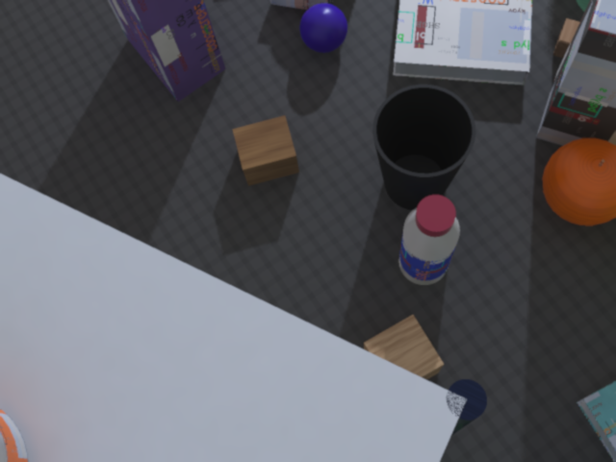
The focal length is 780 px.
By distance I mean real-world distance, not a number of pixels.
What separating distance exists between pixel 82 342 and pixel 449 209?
0.959 feet

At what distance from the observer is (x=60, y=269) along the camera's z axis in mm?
458

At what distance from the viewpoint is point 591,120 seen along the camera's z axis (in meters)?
0.687

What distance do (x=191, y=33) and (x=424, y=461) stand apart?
458 mm

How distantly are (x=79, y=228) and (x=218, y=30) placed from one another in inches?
16.02

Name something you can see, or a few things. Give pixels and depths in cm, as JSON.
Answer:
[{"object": "cube", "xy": [406, 348], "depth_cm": 64.6}, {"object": "bottle", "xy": [428, 240], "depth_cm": 61.1}, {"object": "ball", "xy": [323, 28], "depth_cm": 75.4}, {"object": "cup", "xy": [422, 141], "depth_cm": 72.6}]

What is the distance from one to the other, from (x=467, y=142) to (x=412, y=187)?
5.8 centimetres

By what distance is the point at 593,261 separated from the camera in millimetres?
707

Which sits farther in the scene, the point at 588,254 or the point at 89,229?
the point at 588,254

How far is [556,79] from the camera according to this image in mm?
731

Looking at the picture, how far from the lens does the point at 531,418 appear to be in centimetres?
66.7

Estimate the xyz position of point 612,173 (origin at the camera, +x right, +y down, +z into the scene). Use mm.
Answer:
(257, -48, 659)

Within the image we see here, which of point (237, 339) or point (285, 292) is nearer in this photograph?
point (237, 339)

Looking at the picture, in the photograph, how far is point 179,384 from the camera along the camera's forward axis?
0.431m

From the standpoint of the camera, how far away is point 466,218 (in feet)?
2.390

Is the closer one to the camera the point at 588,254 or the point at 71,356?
the point at 71,356

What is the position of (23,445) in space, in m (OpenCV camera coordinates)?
(-0.153, 0.115, 0.420)

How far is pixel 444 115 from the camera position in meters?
0.675
